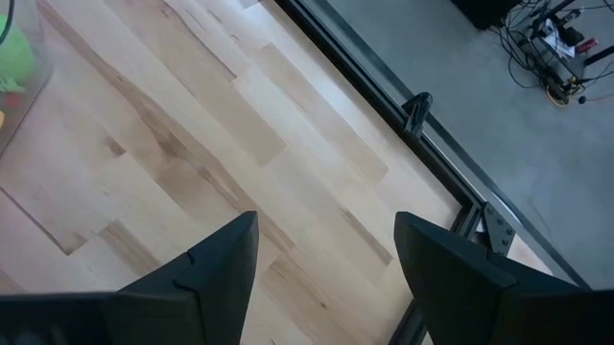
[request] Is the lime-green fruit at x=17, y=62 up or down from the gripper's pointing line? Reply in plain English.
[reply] In the tool frame, the vertical direction toward the lime-green fruit at x=17, y=62 is up.
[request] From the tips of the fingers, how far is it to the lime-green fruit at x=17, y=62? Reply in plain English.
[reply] The Euclidean distance from the gripper fingertips to the lime-green fruit at x=17, y=62 is 294 mm.
